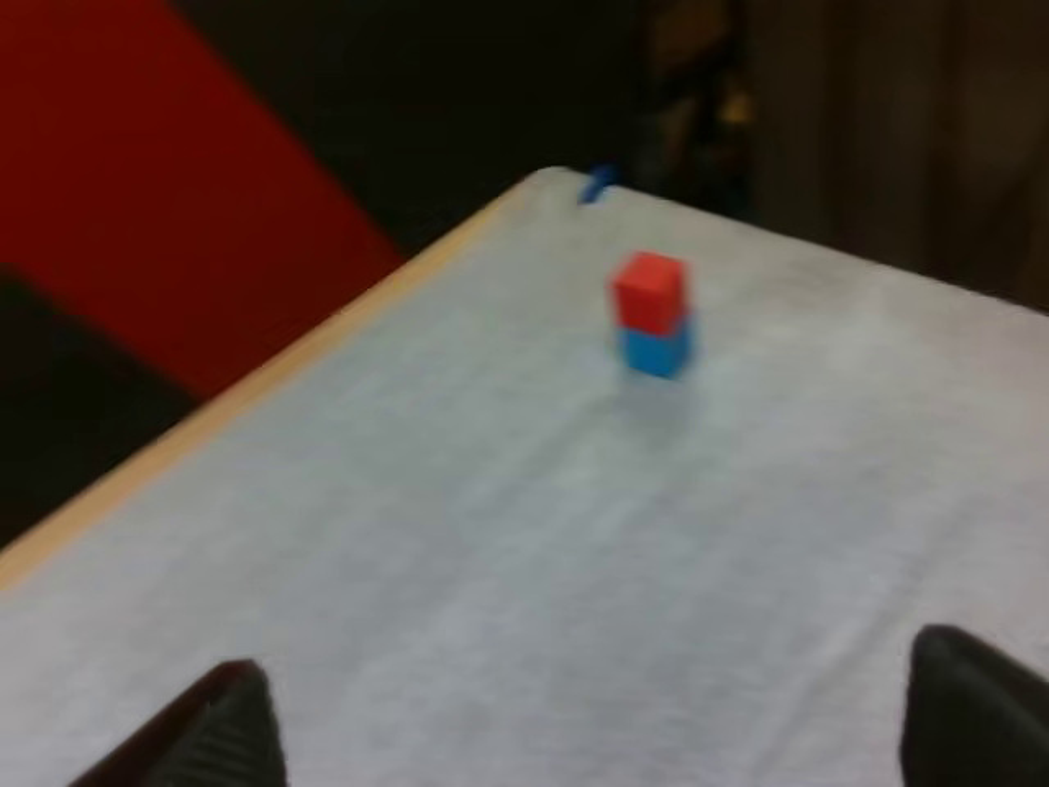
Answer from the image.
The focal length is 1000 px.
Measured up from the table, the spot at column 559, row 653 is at 0 inches.
